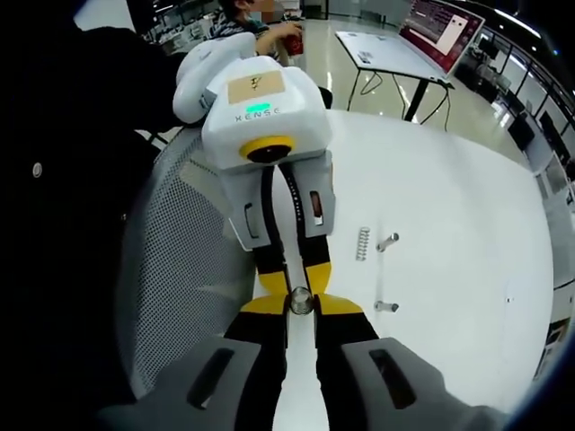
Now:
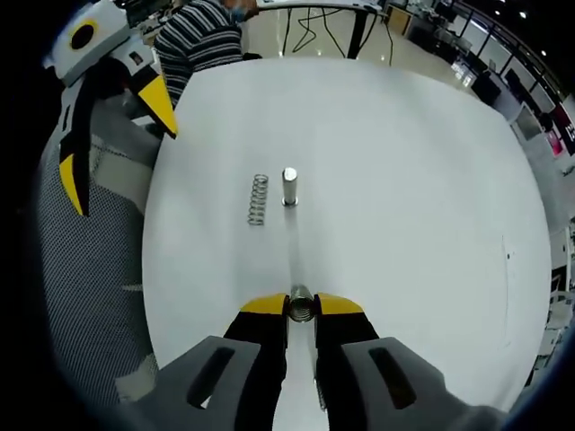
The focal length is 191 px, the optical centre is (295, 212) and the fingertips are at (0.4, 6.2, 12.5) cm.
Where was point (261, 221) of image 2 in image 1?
[364, 258]
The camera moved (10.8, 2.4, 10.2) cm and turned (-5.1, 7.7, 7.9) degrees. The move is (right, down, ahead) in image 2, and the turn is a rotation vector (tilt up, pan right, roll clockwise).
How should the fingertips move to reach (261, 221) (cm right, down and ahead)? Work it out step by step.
Same point in image 1: (364, 258)
Lens distortion: too large to triangulate
Depth ≈ 18.7 cm
Right of the camera = (x − centre x) × depth / focal length = (261 − 295) × 18.7 / 191 = -3.3 cm
Down from the camera = (y − centre y) × depth / focal length = (221 − 212) × 18.7 / 191 = 0.9 cm
From the fingertips = (right, down, depth) − fingertips = (-3.3, 0.9, 18.7) − (0.4, 6.2, 12.5) = (-3.7, -5.3, 6.2) cm
Between the fingers? no
